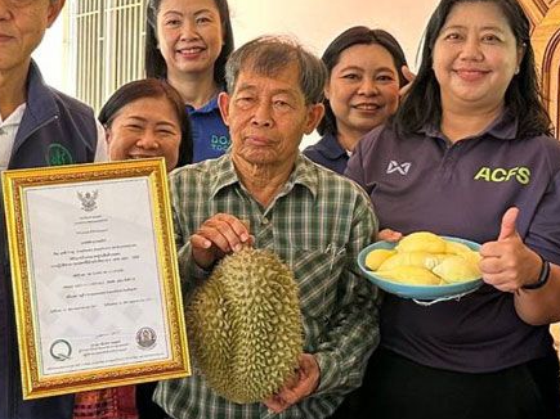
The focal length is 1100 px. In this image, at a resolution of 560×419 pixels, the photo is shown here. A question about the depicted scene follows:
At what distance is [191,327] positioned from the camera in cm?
221

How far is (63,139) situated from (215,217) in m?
0.39

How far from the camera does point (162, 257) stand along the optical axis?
2.13m

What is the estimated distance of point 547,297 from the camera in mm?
2372

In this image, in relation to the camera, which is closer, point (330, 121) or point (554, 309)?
point (554, 309)

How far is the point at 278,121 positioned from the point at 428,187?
425 millimetres

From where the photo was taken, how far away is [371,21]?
531cm

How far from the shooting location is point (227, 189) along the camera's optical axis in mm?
2504

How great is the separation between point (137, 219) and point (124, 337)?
0.23 meters

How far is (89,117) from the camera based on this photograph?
2500 millimetres

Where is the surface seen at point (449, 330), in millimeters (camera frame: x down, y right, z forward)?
(280, 391, 2533)

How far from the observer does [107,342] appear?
6.74 feet

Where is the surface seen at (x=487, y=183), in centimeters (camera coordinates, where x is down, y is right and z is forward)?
(-6, 48, 258)

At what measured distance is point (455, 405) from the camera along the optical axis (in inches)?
99.0

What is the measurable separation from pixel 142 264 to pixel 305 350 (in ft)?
1.56

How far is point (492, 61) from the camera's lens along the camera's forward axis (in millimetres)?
2579

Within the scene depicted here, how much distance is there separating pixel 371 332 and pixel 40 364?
81cm

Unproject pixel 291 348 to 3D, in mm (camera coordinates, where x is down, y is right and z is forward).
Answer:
(276, 23, 2170)

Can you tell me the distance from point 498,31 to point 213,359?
1.05 metres

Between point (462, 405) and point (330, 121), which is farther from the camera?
point (330, 121)
